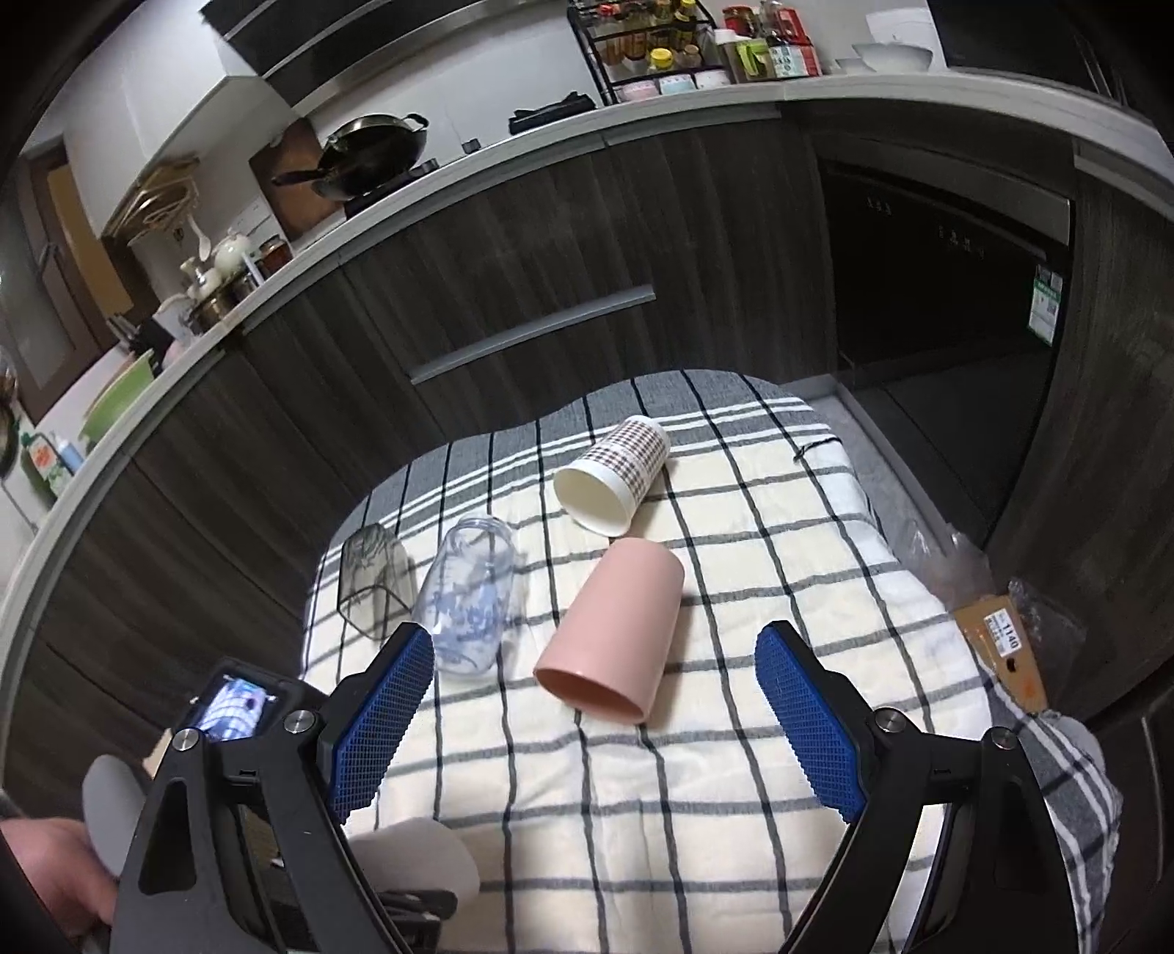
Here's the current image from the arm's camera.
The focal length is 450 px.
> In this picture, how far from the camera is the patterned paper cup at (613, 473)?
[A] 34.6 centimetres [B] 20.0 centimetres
[A]
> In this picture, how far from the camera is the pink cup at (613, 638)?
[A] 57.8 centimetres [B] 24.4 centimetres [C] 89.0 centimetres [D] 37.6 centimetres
[B]
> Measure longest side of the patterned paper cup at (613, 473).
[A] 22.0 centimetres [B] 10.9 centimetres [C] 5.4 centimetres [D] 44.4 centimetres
[B]
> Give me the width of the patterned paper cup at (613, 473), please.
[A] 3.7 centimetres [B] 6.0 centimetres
[B]
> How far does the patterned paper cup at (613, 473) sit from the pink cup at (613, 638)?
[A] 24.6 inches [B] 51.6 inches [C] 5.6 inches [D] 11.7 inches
[C]
